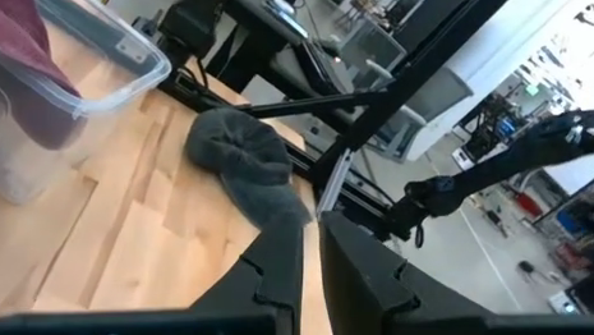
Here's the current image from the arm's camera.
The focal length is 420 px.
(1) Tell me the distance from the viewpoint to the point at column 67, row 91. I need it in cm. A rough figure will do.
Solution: That's 37 cm.
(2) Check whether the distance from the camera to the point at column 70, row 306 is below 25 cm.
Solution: No
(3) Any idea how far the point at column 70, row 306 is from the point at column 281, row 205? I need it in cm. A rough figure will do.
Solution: Straight line: 45 cm.
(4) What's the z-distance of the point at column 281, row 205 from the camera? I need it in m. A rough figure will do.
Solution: Approximately 0.80 m.
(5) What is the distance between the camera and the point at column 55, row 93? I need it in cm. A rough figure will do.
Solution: The camera is 36 cm from the point at column 55, row 93.
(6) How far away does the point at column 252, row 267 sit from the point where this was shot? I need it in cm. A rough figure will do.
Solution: Approximately 7 cm.
